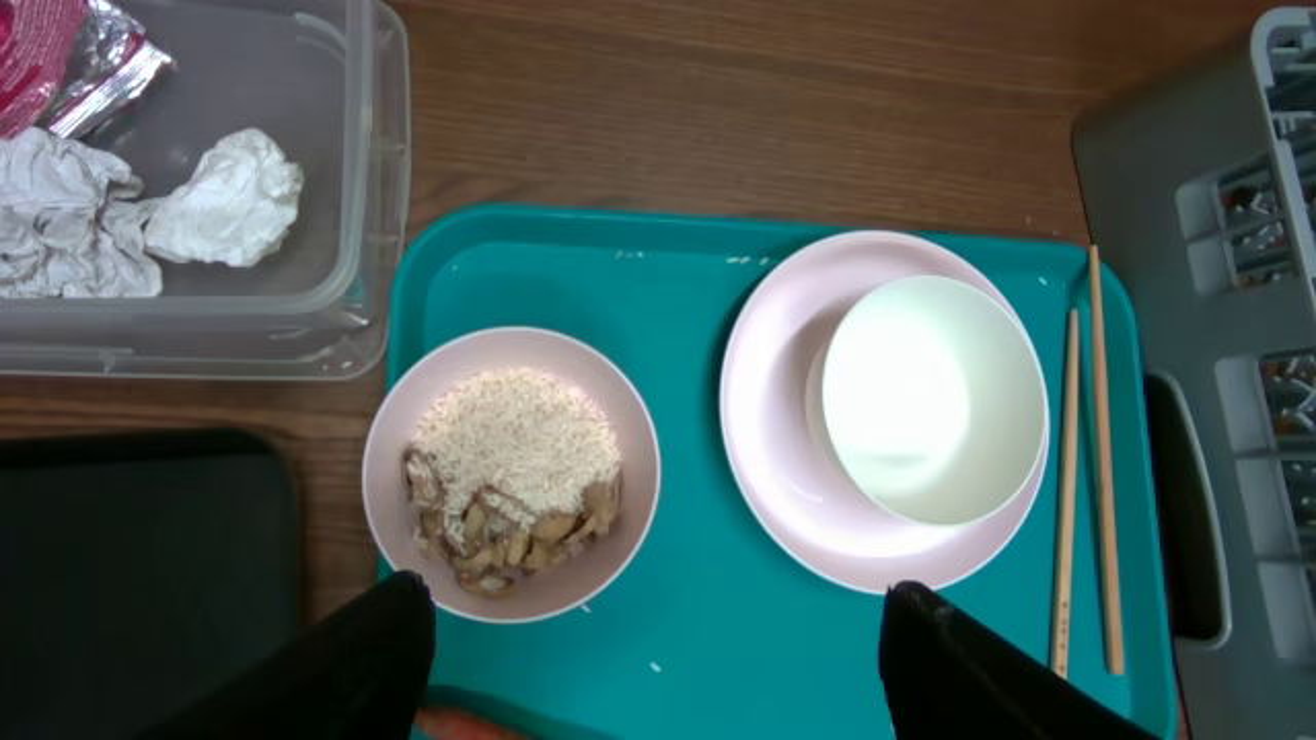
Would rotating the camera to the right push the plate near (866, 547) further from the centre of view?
No
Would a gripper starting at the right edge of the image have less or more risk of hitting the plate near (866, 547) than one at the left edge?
More
